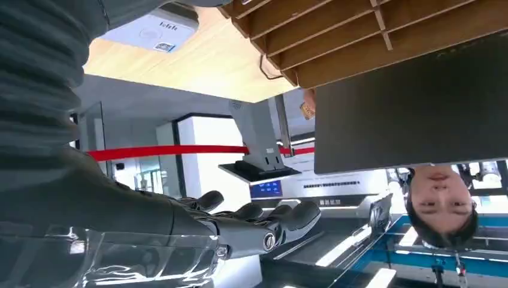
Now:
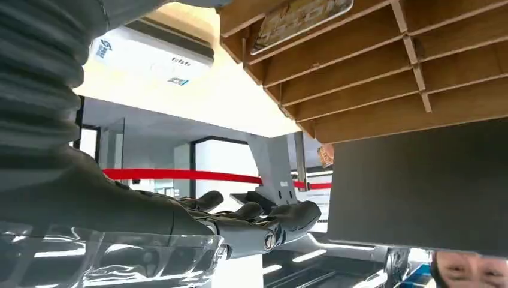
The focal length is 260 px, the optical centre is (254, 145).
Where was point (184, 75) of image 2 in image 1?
[171, 41]
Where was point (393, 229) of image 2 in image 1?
[368, 155]
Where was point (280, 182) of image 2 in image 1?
[266, 149]
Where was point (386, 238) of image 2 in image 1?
[363, 163]
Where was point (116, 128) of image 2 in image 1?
[94, 112]
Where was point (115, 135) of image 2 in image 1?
[94, 120]
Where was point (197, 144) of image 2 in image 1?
[179, 122]
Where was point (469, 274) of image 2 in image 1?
[439, 207]
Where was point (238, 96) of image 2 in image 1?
[221, 60]
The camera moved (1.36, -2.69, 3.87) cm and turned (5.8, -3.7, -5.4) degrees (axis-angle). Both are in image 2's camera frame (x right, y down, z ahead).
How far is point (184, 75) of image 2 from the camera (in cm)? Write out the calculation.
Same point in image 1: (171, 41)
Lens distortion: small
Without the rotation = (171, 41) rotated by (-5.8, 3.7, 5.4) degrees = (200, 66)
Shift in x = 200 - 184 = 16 px
Pixels from centre = 200 - 254 = -54 px
Depth = (focal length * move right - pixels from centre * move ahead) / shift = (260 * 1.36 - (-54) * 3.87) / 16 = (353.6 - (-208.98)) / 16 = 562.58 / 16 = 35.2 cm
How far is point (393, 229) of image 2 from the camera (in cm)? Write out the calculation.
Same point in image 1: (368, 155)
Lens distortion: small
Without the rotation = (368, 155) rotated by (-5.8, 3.7, 5.4) degrees = (387, 194)
Shift in y = 194 - 229 = -35 px
Pixels from centre = 194 - 145 = 49 px
Depth = (focal length * move down - pixels from centre * move ahead) / shift = (260 * (-2.69) - 49 * 3.87) / (-35) = (-699.4 - 189.63) / (-35) = -889.03 / (-35) = 25.4 cm
